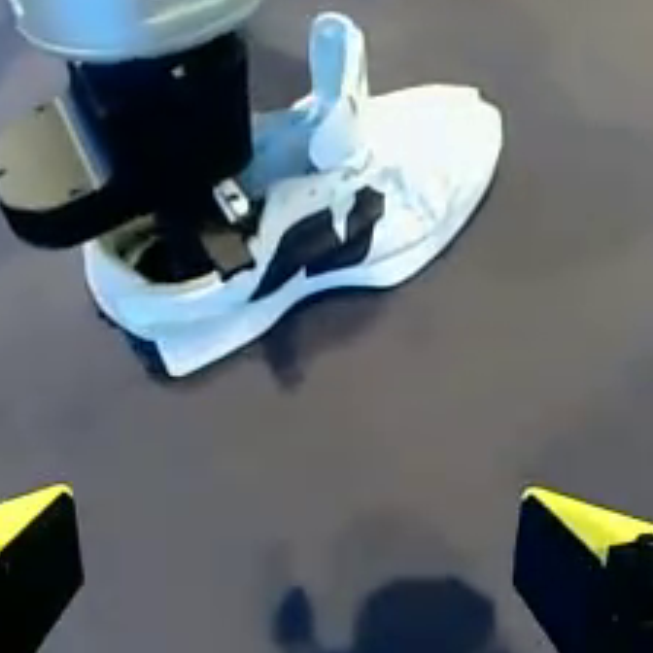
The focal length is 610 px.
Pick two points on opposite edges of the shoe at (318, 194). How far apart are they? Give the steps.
True size ≈ 25.5 cm
Opposite edges: (155, 354), (431, 85)
Size in pixels = sqrt((431 - 155)^2 + (354 - 85)^2) = 385 px
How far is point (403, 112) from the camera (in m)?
0.387
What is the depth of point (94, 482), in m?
0.375
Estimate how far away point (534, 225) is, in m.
0.412
